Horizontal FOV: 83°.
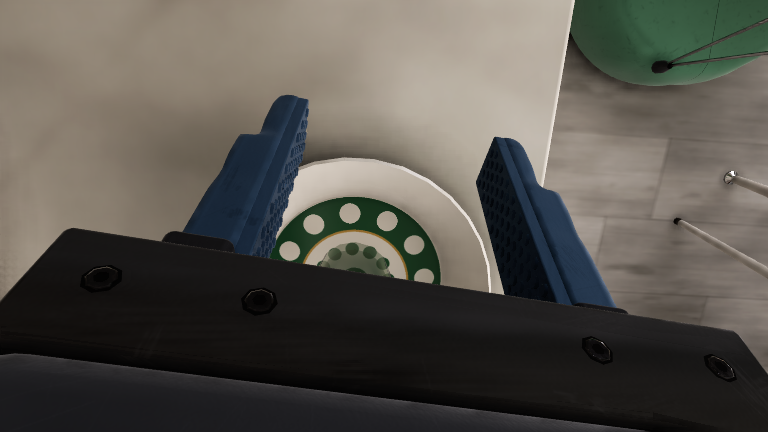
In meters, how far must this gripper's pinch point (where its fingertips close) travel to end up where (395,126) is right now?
0.167

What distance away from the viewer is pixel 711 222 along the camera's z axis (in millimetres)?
1302

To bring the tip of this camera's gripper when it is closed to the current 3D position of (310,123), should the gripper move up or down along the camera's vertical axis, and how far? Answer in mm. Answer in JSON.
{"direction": "up", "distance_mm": 41}

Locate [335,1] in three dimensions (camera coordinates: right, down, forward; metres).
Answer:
(-0.032, -0.144, 0.290)

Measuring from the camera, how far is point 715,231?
1.310m

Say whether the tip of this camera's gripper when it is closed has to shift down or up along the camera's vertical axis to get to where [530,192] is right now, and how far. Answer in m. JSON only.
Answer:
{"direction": "down", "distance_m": 0.019}

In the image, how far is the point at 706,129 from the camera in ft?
4.023

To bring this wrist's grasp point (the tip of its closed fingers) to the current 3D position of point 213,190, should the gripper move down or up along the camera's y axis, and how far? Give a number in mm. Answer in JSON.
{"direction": "down", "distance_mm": 20}

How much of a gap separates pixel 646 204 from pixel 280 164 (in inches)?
55.94

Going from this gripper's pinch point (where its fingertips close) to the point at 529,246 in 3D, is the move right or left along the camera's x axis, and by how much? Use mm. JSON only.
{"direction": "right", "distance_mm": 31}

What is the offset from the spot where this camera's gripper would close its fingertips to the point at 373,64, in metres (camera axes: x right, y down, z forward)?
(-0.012, -0.080, 0.151)

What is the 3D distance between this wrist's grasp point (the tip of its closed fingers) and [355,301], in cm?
9.6

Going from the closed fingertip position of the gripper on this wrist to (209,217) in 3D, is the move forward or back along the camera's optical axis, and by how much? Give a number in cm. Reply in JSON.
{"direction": "back", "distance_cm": 6.2}

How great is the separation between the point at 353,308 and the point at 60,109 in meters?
0.339

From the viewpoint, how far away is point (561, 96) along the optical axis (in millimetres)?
1189

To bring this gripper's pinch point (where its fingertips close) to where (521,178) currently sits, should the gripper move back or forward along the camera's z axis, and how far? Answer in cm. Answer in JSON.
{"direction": "back", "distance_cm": 2.3}

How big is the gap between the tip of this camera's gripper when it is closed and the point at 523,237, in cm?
5.9

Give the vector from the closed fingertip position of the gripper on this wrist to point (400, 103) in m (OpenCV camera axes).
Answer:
(0.007, -0.055, 0.158)

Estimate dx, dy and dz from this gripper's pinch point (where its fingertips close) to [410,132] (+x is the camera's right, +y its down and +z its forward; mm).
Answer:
(15, -35, 164)

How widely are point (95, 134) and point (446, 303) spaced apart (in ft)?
1.087
